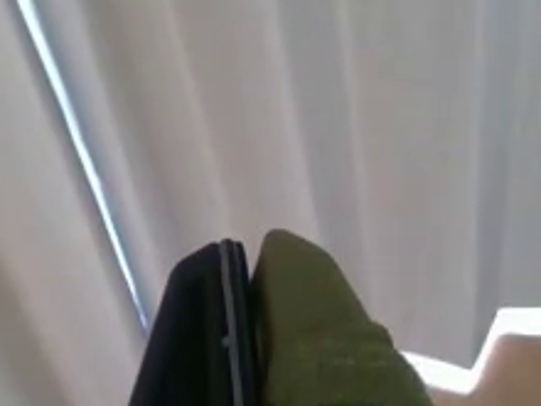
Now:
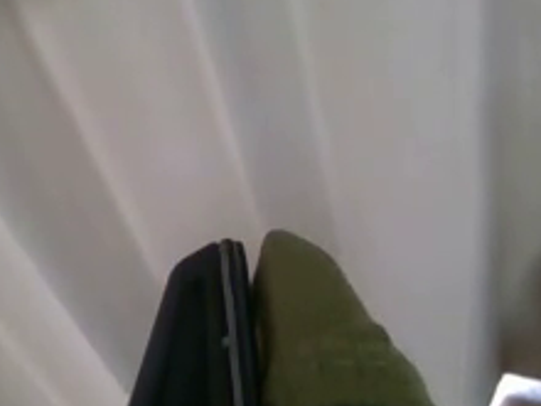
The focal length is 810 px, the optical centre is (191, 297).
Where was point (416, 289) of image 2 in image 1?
out of view
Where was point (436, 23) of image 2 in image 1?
out of view
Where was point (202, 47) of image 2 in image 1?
out of view
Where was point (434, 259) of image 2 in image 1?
out of view
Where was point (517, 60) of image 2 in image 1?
out of view
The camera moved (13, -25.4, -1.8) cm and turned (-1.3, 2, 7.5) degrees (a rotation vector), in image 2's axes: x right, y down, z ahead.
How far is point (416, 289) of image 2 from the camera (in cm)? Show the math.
Match in image 1: out of view, so can't triangulate
Depth: about 95.2 cm
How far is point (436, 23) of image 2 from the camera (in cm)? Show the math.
Match in image 1: out of view, so can't triangulate
Depth: about 68.4 cm
